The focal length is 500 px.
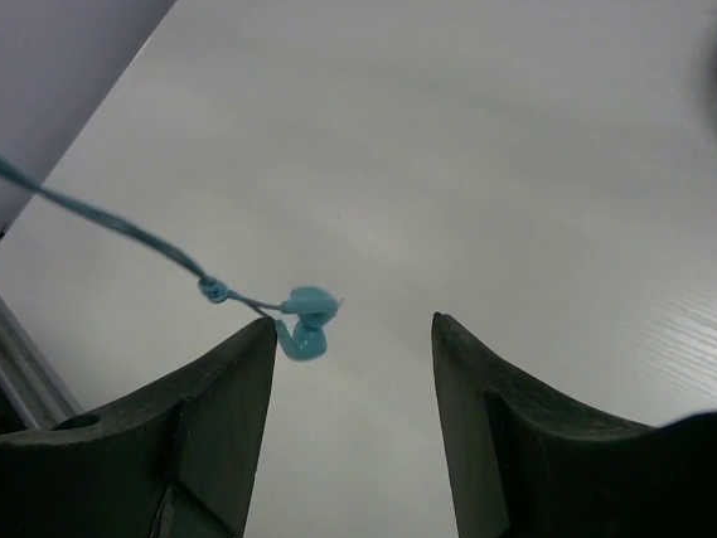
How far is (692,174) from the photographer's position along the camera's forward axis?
0.889ft

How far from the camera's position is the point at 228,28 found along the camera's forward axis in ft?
1.709

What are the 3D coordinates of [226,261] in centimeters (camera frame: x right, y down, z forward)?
(-10.6, -0.6, 40.3)

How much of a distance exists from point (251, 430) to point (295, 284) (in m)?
0.244

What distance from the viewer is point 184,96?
51.0 cm

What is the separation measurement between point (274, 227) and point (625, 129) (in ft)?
0.833

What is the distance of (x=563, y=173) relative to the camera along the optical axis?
304 millimetres

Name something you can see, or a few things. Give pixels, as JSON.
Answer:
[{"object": "light blue cable", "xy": [103, 222]}]

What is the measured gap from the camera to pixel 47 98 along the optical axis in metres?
0.592

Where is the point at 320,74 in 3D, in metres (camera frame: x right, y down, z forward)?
(-0.033, -0.170, 0.433)

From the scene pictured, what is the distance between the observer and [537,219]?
0.988 feet

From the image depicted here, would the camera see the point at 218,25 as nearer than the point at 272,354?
No

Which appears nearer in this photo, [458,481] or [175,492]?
[175,492]

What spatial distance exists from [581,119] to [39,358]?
494 mm

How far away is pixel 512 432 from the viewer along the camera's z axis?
70 millimetres

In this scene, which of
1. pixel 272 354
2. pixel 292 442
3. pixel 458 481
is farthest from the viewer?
pixel 292 442

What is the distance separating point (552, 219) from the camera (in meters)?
0.297

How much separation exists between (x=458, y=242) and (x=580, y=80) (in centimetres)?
13.6
